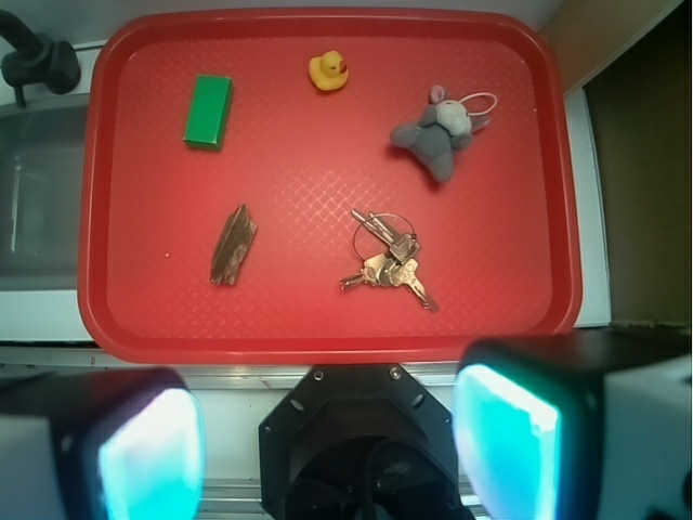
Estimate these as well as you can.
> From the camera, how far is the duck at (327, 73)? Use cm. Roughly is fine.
30
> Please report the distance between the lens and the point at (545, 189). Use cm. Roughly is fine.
31
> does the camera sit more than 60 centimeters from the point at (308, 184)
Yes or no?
No.
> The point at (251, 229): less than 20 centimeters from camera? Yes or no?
No.
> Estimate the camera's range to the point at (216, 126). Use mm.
299
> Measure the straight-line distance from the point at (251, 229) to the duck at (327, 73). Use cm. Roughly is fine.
15
